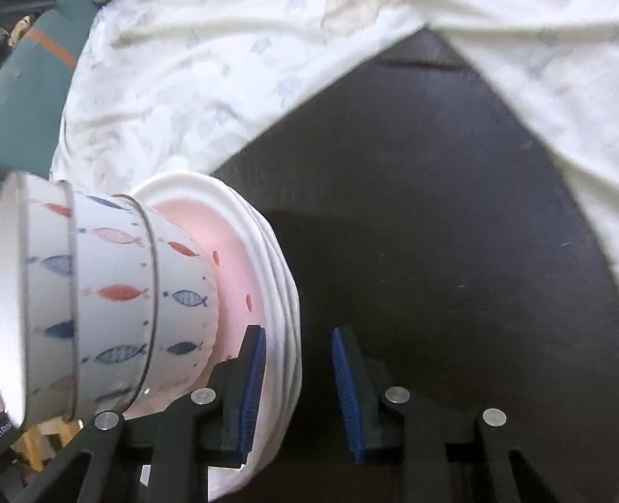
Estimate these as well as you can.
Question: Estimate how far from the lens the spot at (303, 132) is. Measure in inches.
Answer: 7.5in

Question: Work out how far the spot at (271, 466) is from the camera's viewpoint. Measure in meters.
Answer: 0.161m

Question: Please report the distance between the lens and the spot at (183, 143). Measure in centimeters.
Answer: 25.4cm

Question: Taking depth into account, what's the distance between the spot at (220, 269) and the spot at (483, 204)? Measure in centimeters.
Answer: 12.7cm

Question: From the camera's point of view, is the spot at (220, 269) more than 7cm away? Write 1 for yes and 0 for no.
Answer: 1

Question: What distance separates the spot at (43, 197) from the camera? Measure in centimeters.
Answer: 8.0cm

